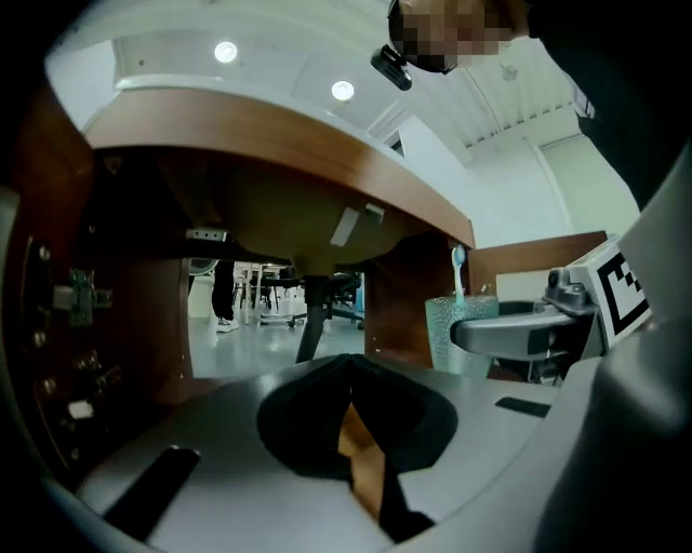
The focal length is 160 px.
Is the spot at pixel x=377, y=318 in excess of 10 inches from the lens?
yes

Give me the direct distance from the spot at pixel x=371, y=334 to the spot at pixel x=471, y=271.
about 15.2 inches

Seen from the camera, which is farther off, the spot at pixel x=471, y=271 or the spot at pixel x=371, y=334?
the spot at pixel x=371, y=334

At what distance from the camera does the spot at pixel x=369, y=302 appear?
about 22.9 inches

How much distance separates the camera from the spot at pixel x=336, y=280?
about 48.9 inches

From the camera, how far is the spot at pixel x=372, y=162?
about 6.3 inches

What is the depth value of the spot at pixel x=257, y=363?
about 24.1 inches

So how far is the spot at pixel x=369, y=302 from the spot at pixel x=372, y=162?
about 18.9 inches

